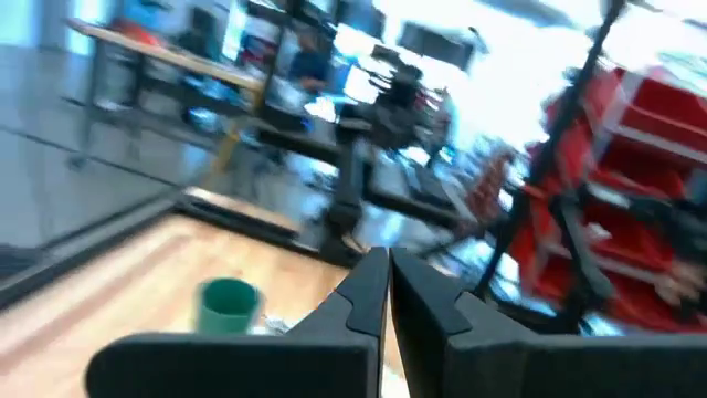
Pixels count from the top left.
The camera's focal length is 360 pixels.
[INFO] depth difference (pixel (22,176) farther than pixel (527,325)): 137cm
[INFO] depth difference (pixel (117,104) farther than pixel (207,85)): 50cm
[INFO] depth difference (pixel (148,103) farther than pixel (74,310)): 274cm
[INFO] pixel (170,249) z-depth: 65cm
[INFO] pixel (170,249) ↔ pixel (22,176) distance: 235cm
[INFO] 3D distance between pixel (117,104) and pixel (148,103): 24cm
